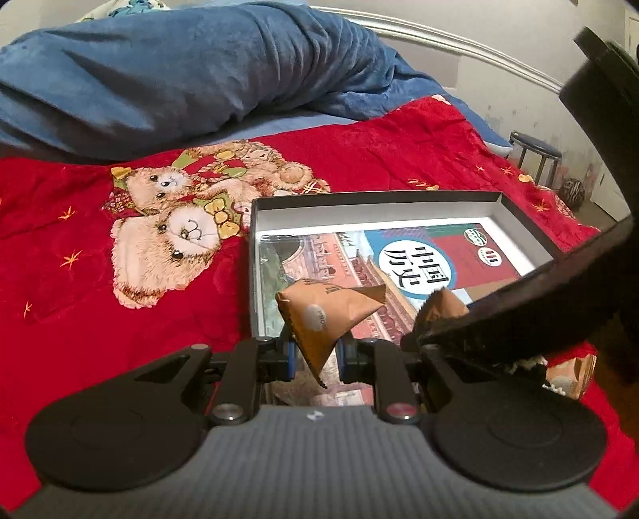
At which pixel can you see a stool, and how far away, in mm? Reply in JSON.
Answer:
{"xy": [536, 143], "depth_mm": 1070}

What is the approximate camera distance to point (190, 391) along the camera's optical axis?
70mm

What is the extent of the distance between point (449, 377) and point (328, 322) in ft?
0.204

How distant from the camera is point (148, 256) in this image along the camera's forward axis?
266 mm

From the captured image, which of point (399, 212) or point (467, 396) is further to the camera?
point (399, 212)

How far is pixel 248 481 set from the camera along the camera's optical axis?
3.9 cm

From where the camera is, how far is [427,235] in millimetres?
309

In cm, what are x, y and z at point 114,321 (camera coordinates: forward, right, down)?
(20.2, -16.8, 5.7)

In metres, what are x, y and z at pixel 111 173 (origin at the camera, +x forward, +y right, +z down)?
(0.375, -0.322, -0.128)

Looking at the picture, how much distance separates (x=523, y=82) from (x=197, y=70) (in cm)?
164.9

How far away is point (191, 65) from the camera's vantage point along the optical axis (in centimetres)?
40.7

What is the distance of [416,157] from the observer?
49.4 cm

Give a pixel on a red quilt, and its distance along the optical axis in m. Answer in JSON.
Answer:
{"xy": [80, 280], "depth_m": 0.225}

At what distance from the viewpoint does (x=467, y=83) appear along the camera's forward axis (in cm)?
111.8

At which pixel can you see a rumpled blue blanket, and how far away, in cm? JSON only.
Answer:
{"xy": [180, 72], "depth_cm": 40.2}

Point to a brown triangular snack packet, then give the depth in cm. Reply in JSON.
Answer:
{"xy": [324, 315], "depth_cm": 12.4}

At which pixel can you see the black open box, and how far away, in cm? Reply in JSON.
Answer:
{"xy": [376, 199], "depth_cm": 31.5}

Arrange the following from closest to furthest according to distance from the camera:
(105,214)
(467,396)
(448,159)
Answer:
1. (467,396)
2. (105,214)
3. (448,159)

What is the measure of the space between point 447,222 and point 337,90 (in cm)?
54.1

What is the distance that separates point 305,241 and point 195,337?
0.455 feet

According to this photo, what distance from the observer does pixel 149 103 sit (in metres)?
0.407

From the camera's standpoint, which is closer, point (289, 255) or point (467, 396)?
point (467, 396)
